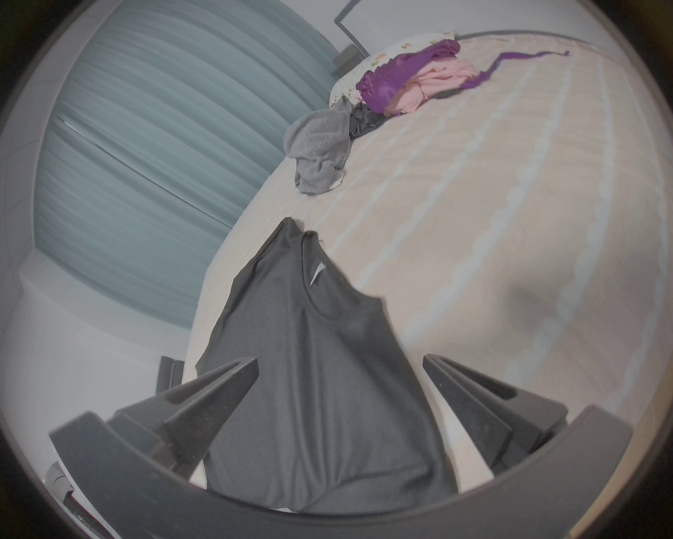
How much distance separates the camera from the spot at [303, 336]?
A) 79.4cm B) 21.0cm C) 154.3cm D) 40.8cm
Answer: B
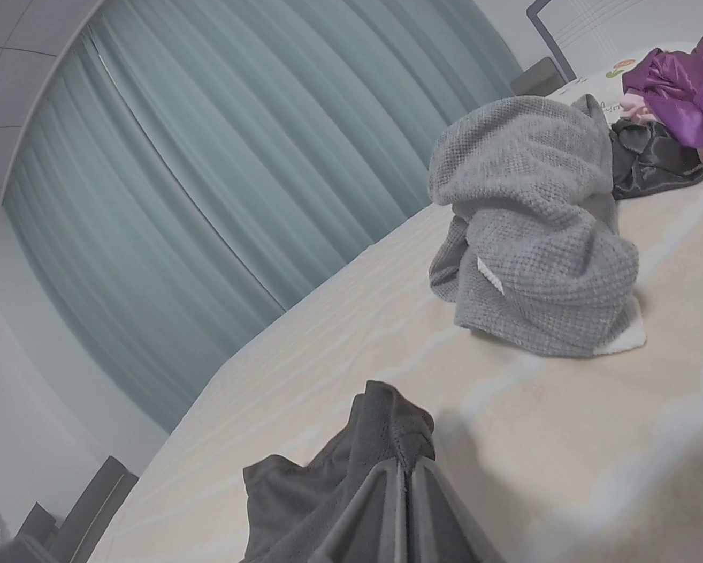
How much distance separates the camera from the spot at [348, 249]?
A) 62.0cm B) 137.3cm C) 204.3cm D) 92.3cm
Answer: B
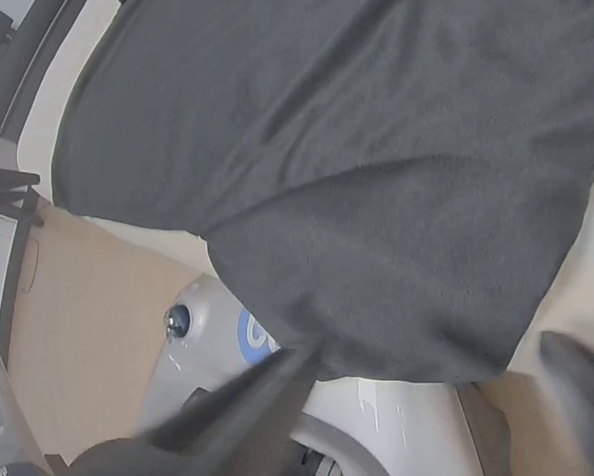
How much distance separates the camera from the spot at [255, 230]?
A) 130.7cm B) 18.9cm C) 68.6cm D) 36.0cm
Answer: B
